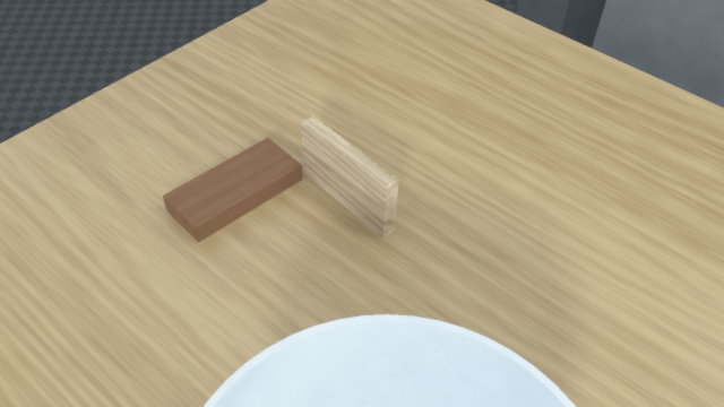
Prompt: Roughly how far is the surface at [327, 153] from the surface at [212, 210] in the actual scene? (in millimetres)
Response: 74 mm.

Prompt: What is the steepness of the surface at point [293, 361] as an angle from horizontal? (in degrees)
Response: 86 degrees.

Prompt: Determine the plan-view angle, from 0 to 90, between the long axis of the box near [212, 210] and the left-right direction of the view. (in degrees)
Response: 43 degrees.

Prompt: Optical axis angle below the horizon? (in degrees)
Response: 47 degrees.

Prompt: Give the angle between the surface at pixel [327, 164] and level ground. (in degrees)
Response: 90 degrees.

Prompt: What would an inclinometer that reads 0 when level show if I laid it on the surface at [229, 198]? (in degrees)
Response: 1 degree.

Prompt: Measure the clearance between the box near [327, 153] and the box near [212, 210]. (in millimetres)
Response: 4 mm.

